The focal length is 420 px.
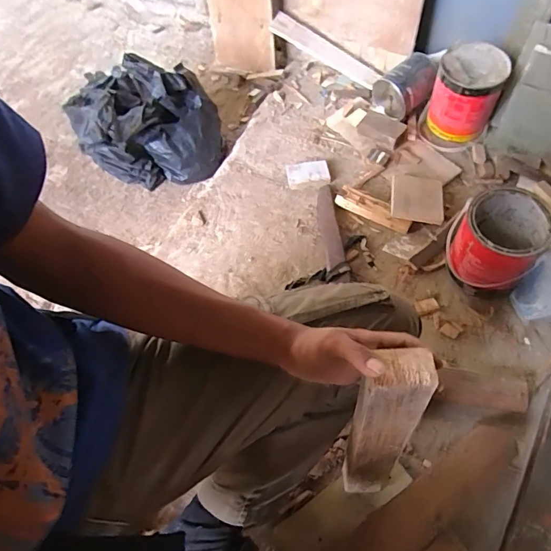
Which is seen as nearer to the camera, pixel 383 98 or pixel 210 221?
pixel 210 221

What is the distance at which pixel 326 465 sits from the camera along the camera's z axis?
693mm

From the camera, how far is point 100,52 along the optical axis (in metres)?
1.44

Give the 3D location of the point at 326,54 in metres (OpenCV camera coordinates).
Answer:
(0.143, -0.587, 1.170)

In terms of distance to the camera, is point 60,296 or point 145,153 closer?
point 60,296

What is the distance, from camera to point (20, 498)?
0.30 metres

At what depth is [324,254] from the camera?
0.90 meters

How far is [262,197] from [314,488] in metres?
0.64

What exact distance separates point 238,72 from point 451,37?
0.67m

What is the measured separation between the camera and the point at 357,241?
3.029 feet

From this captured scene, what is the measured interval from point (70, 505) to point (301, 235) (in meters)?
0.69

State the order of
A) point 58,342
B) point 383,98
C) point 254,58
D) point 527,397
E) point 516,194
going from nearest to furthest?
1. point 58,342
2. point 527,397
3. point 516,194
4. point 383,98
5. point 254,58

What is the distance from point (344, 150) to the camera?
3.511 feet

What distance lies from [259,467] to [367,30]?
1101 millimetres

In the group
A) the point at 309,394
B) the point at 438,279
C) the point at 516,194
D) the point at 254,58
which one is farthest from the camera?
the point at 254,58

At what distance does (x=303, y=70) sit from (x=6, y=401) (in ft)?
3.85

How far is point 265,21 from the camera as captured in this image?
45.77 inches

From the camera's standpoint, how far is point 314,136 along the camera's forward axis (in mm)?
1099

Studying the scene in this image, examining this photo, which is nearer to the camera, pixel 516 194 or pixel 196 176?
pixel 516 194

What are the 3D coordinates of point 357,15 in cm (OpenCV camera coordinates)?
(21.6, -66.1, 111.9)

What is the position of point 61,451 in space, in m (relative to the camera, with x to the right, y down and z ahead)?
(-0.168, 0.140, 0.337)

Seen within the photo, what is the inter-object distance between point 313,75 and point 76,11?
35.59 inches

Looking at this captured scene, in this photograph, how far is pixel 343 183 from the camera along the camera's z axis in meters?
1.00
